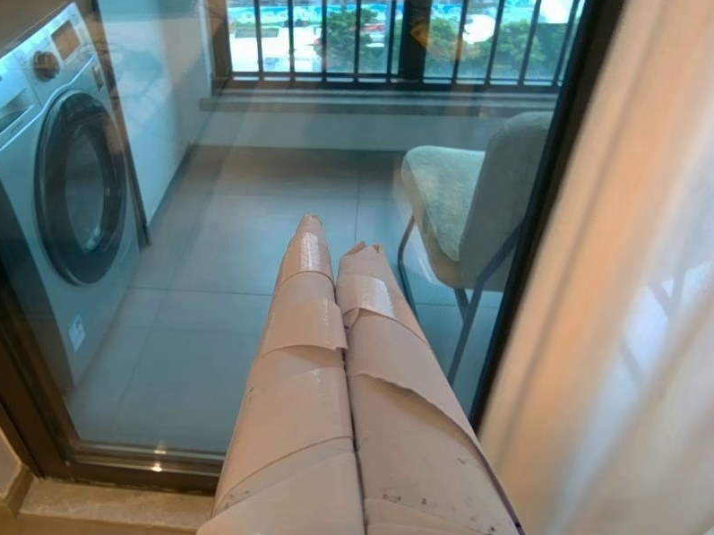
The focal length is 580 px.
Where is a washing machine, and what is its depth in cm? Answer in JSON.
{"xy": [33, 134], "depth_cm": 79.3}
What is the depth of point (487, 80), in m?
0.64
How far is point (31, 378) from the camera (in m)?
1.12
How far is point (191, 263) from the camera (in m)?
0.91
